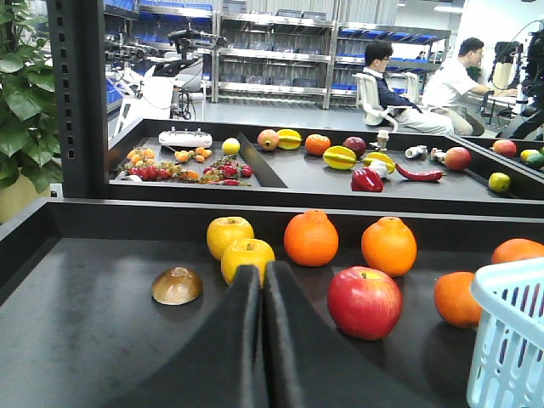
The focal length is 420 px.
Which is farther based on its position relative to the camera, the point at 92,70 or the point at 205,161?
the point at 205,161

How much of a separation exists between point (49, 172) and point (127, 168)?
121.5 centimetres

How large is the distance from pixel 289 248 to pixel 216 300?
0.173 m

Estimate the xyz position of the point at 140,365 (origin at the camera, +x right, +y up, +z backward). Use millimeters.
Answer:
(-134, -202, -477)

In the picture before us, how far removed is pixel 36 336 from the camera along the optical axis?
50.6 cm

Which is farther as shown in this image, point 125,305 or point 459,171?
point 459,171

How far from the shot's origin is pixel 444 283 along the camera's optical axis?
23.91 inches

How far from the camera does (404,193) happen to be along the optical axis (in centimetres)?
116.9

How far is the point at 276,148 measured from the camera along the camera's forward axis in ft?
5.104

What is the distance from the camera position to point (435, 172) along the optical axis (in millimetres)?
1283

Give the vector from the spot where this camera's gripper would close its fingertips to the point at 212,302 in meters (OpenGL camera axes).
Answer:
(-0.070, -0.141, -0.494)

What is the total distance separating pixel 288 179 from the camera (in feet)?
3.929

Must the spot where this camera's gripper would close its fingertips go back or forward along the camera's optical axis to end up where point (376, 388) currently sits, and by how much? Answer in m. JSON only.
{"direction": "back", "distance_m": 0.058}

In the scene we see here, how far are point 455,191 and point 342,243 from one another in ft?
1.872

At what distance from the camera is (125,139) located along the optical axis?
4.190 feet

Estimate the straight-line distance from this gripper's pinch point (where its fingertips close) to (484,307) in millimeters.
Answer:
367

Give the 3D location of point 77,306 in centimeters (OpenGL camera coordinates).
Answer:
(-24.3, -16.3, -56.9)

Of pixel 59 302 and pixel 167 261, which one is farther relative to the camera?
pixel 167 261

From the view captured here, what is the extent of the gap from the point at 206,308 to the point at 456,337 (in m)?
0.342

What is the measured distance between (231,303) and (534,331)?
1.206ft

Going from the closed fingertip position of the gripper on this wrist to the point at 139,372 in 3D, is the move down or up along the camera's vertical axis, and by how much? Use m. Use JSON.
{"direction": "down", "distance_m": 0.176}

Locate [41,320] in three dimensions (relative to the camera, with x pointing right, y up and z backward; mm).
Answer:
(-272, -170, -533)

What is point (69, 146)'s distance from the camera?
0.750 meters

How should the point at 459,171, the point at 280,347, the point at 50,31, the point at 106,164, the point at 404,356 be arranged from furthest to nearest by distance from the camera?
the point at 459,171 → the point at 106,164 → the point at 50,31 → the point at 404,356 → the point at 280,347

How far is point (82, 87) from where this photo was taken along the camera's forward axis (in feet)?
2.441

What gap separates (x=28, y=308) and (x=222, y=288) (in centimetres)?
26.0

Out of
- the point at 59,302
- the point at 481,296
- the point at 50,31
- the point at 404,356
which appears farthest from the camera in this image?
the point at 50,31
